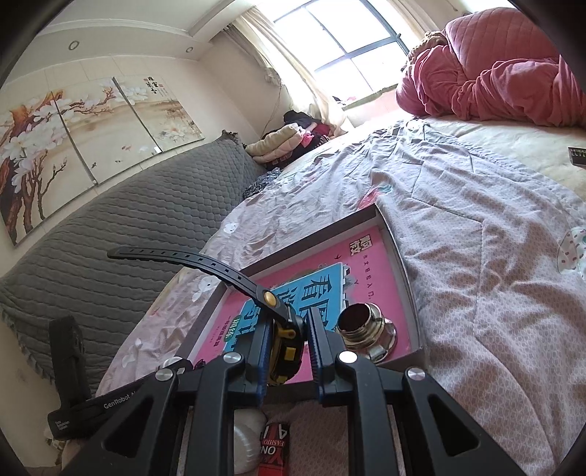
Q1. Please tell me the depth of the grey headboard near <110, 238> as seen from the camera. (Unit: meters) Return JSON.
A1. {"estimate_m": 0.715}

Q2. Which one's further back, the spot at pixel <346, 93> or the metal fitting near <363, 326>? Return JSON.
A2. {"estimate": "spot at pixel <346, 93>"}

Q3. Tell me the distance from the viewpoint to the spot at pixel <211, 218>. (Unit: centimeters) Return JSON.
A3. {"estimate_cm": 120.8}

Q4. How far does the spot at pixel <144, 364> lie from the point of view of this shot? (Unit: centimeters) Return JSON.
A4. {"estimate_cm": 35.4}

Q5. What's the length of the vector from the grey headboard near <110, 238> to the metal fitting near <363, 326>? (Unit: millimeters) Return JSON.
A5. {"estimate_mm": 996}

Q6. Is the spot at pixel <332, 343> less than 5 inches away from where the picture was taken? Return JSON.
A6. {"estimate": true}

